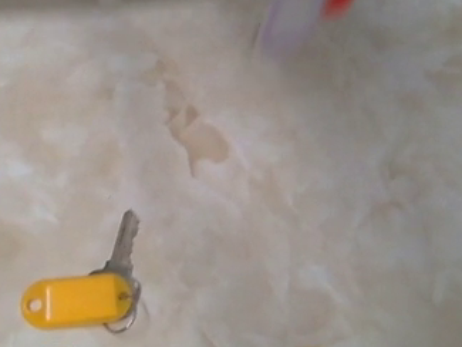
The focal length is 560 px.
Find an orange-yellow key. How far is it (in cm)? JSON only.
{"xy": [100, 297], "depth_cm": 24.6}
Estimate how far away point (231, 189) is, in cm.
29.2
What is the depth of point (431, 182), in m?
0.311
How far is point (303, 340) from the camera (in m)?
0.257
